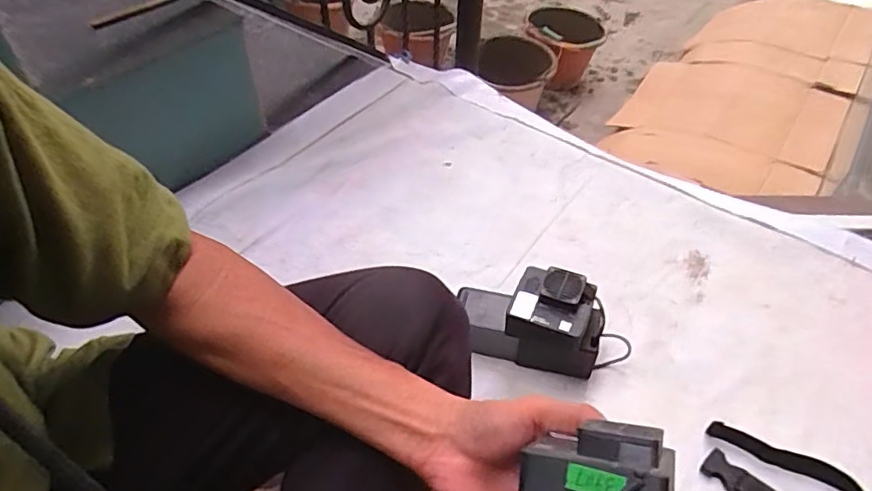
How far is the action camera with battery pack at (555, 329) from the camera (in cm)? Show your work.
Edge pixels: (463, 305), (628, 340)
Physical span ≈ 17.9 cm
Apparent span = sqrt((628 - 463)^2 + (340 - 305)^2) = 169 px
Focal length ≈ 570 px
Distance from the camera = focal length * physical span / apparent span = 570 * 17.9 / 169 = 60.4 cm
